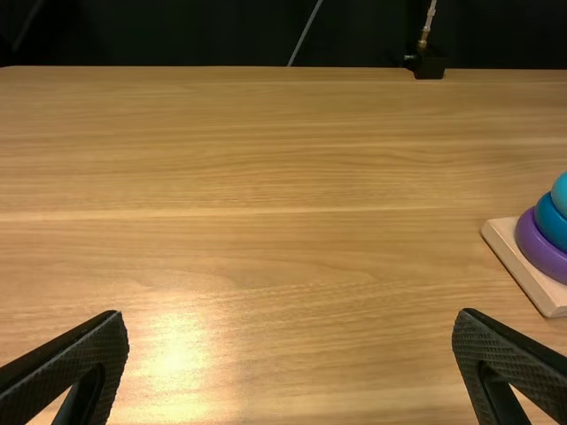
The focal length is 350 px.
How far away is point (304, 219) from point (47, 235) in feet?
0.701

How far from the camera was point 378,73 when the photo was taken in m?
0.564

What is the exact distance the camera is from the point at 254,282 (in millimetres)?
254

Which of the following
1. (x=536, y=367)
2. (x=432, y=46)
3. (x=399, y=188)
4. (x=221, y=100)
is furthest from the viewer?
(x=432, y=46)

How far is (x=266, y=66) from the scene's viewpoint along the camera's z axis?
0.585m

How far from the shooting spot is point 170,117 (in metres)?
0.433

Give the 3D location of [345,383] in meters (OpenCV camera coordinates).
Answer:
(0.034, 0.102, 0.203)

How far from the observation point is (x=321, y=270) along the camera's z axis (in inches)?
10.42

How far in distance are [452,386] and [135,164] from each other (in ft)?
1.101

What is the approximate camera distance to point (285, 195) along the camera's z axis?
1.082 feet

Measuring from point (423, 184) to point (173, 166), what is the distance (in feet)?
0.841

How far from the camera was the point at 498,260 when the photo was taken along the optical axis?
0.277 meters

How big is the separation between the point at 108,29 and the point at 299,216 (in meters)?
0.498

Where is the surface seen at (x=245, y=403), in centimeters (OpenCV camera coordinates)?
(-2.3, 10.8, 19.3)

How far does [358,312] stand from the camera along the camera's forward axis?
0.782ft

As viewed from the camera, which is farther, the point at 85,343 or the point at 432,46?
the point at 432,46

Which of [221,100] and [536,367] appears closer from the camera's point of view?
[536,367]

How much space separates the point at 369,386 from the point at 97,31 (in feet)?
2.126

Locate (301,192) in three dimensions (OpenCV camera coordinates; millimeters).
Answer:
(14, -18, 333)

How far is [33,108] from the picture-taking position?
442 mm

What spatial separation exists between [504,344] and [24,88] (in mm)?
617

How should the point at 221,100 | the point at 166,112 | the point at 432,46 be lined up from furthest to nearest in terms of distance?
1. the point at 432,46
2. the point at 221,100
3. the point at 166,112

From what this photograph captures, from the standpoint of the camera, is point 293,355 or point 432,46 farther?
point 432,46
